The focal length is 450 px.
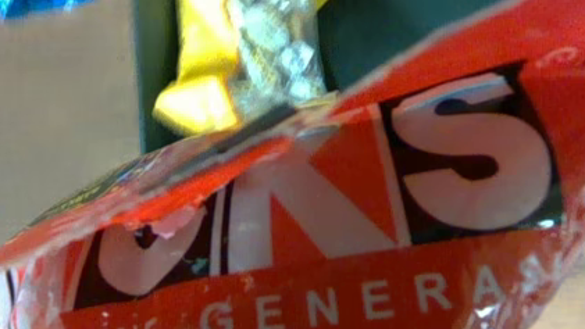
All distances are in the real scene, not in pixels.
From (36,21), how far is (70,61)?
32 millimetres

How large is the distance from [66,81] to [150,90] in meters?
0.11

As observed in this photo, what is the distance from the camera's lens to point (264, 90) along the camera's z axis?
22.5 cm

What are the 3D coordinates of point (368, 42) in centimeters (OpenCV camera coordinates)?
(4.5, -7.1, 26.6)

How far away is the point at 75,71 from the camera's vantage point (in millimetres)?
283

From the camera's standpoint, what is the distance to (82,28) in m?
0.28

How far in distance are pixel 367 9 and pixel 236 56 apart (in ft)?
0.28

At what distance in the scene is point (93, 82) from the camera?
0.927 ft

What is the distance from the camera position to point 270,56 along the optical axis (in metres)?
0.22

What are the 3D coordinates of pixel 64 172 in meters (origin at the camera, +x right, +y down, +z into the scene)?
(-0.146, 0.005, 0.289)

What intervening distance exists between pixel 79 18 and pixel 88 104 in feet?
0.17

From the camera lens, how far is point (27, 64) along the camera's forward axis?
284 millimetres

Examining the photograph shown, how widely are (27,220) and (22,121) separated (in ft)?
0.21

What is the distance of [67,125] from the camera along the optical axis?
28.6 centimetres

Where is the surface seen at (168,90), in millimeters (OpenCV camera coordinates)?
(-58, -34, 214)

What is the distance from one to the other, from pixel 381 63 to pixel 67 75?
0.19 m

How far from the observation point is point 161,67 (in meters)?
0.22

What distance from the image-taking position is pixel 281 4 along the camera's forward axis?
0.22 metres
